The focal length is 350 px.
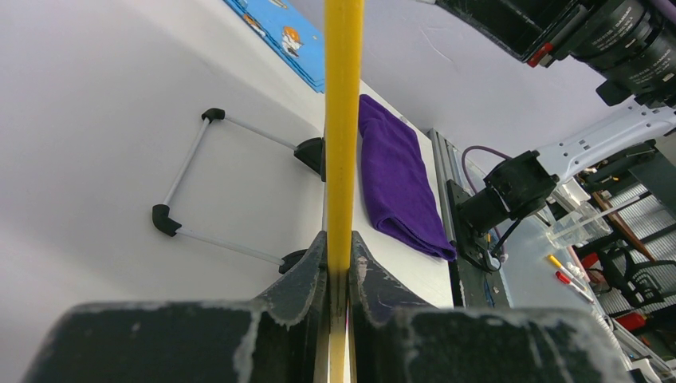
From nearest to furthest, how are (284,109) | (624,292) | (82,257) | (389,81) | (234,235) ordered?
(82,257), (234,235), (284,109), (389,81), (624,292)

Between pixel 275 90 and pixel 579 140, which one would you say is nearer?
pixel 275 90

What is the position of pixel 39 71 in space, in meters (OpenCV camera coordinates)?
(-0.224, -0.089, 0.251)

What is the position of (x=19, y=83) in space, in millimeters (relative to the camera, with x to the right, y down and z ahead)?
(-224, -75, 236)

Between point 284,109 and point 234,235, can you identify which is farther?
point 284,109

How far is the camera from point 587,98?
29.45 inches

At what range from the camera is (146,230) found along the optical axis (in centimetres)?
23.3

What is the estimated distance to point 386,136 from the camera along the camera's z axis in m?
0.545

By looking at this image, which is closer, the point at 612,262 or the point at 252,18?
the point at 252,18

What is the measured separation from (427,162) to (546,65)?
0.405 m

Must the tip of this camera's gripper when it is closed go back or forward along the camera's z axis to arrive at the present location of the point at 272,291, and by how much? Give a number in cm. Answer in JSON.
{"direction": "back", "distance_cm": 6.6}

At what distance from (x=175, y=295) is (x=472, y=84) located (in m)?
0.732

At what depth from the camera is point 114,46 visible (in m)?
0.314

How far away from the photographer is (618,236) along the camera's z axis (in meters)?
2.954

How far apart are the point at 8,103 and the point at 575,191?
5.350 feet

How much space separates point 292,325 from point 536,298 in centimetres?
68.8

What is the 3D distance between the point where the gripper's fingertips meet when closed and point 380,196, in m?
0.278

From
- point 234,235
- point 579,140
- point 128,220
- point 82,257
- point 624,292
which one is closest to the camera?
point 82,257

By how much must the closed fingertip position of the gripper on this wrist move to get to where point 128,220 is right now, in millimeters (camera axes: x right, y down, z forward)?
(-142, 0, 79)

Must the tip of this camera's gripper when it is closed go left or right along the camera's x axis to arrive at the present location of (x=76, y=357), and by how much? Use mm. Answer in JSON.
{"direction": "left", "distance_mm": 23}

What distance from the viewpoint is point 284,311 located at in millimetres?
69

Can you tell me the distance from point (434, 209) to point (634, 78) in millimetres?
284

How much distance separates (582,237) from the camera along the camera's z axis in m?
0.887

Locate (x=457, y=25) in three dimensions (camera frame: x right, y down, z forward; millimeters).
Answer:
(229, -337, 688)

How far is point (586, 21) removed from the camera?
0.241 m

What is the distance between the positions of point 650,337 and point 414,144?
3.906 m

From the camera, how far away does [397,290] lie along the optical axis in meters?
0.082
